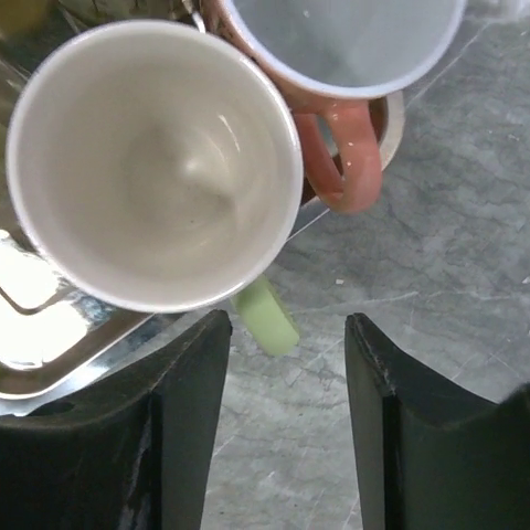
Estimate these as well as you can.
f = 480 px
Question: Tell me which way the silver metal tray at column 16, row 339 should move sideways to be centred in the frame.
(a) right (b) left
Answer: a

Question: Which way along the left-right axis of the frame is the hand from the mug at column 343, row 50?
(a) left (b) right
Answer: a

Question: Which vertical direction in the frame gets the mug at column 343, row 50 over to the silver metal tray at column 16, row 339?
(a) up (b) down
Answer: b

